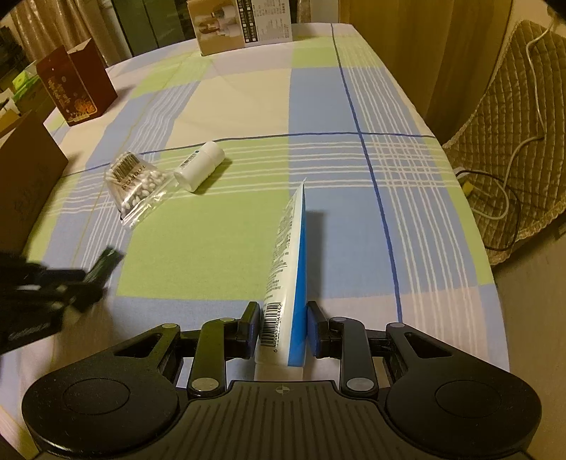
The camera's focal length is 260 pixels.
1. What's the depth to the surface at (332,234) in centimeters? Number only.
20.4
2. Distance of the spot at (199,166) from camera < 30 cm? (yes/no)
yes
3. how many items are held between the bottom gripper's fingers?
There is one item between the fingers.
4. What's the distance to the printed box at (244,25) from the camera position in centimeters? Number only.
36.5
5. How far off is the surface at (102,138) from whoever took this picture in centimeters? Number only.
32.0
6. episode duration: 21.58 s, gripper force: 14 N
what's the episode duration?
21.58 s
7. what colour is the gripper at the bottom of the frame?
The gripper is black.
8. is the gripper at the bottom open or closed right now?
closed on an object
